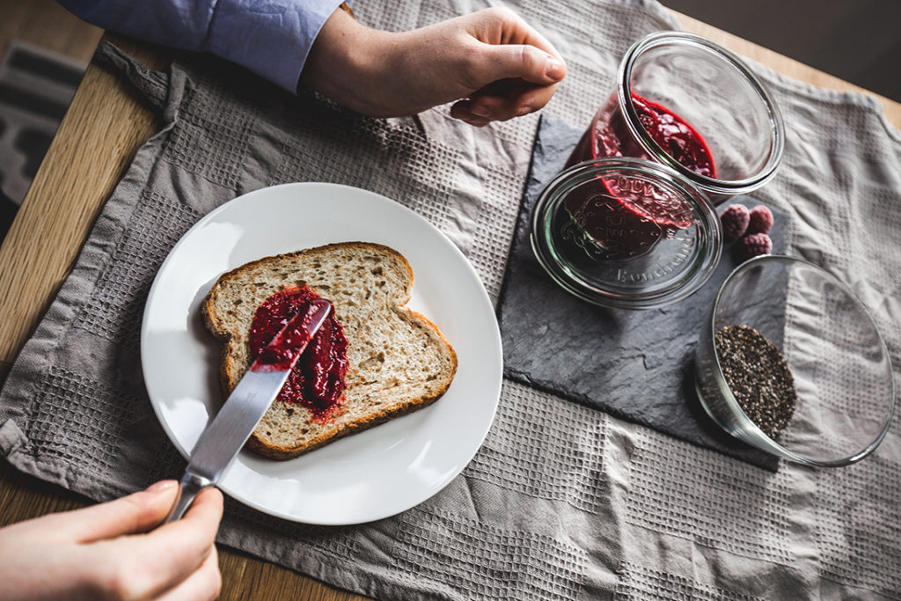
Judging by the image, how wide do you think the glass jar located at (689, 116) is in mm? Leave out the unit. 102
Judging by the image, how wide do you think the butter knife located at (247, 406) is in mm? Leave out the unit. 18
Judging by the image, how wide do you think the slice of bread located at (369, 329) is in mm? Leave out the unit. 134
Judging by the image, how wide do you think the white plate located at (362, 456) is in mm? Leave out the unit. 181
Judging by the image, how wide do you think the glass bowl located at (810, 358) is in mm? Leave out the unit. 110
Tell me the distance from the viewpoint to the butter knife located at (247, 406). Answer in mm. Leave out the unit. 399
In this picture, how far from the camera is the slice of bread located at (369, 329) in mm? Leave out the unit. 447
